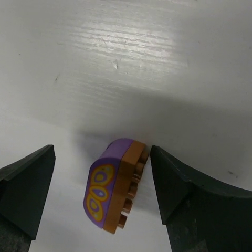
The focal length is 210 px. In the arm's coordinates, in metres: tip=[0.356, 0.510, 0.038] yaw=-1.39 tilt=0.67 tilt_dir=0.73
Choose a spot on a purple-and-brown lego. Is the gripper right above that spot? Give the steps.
Purple-and-brown lego: pixel (113, 186)
Going straight down, the gripper lands at: (102, 150)
Gap right in the image ≈ 0.016 m
Gap up in the image ≈ -0.014 m
Image right, in the arm's axes = (cos(yaw), sin(yaw)) = (cos(-1.39), sin(-1.39)) = (0.180, -0.984)
Image up, in the arm's axes = (-sin(yaw), cos(yaw)) = (0.984, 0.180)
Move = gap right × image right + gap up × image up = 0.016 × (0.180, -0.984) + (-0.014) × (0.984, 0.180) = (-0.011, -0.018) m
New position = tip + move = (0.356, 0.510) + (-0.011, -0.018) = (0.345, 0.492) m
Length of the move = √((-0.011)² + (-0.018)²) = 0.021 m
Lined up (within 0.02 m)? 0.021 ≥ 0.02, so no
